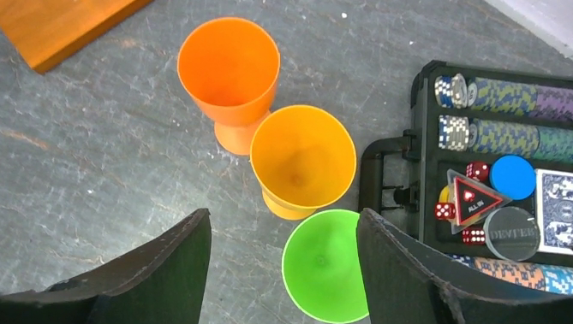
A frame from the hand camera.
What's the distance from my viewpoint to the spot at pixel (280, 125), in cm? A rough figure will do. approx. 32 cm
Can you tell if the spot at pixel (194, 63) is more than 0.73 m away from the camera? no
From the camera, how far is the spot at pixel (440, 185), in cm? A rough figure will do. approx. 41 cm
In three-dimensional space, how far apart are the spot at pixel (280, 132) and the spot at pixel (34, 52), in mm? approx. 354 mm
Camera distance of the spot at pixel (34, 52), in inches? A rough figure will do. approx. 18 in
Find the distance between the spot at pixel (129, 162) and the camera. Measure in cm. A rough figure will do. approx. 45 cm
